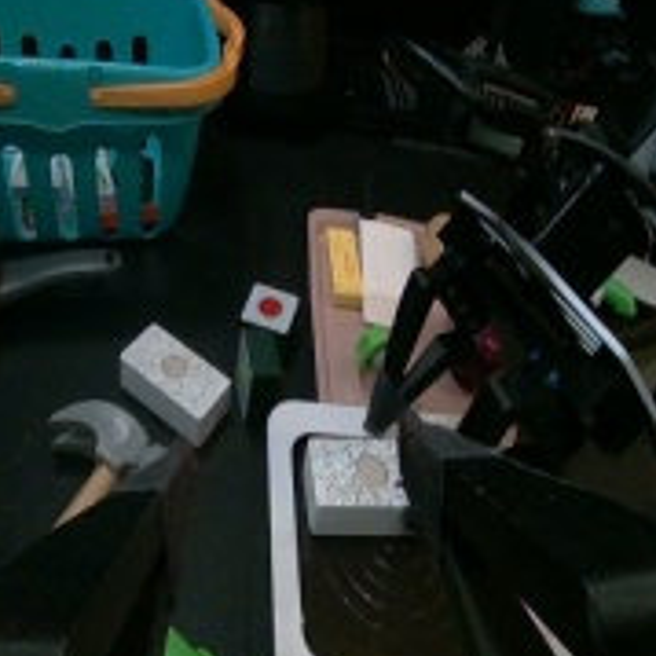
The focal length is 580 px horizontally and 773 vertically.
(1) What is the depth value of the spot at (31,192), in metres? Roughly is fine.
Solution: Roughly 0.41 metres.
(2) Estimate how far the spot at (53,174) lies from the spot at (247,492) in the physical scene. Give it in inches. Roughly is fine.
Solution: 9 inches
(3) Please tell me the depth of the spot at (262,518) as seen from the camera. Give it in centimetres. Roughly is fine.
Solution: That's 34 centimetres.
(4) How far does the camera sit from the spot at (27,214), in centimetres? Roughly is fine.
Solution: Estimated at 43 centimetres.
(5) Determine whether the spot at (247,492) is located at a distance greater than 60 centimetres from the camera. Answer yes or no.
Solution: No
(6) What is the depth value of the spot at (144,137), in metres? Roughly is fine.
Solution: Estimated at 0.41 metres.
